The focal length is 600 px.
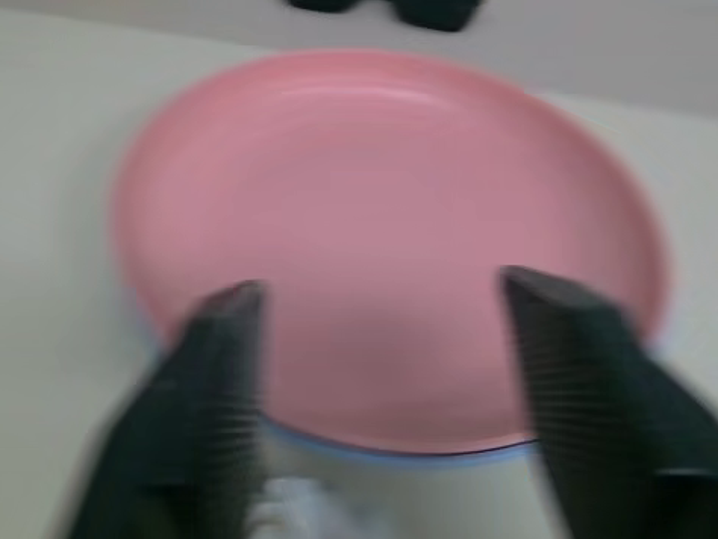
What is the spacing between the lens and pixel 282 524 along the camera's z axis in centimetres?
13.2

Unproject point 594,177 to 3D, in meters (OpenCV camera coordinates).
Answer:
(0.102, -0.040, 0.266)

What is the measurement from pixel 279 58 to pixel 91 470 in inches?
9.56

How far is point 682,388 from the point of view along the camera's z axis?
0.070 metres

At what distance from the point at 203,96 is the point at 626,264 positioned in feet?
0.595

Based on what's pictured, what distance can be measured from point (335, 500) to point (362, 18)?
0.350 m

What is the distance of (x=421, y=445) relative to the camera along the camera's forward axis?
12.7cm

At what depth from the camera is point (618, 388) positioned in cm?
6.9

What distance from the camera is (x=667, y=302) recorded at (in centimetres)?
19.5

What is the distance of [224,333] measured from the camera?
7.8 cm

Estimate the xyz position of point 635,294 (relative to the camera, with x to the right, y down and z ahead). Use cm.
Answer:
(9.4, 0.9, 21.0)

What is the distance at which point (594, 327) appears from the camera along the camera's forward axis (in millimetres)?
77

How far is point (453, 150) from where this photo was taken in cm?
28.6
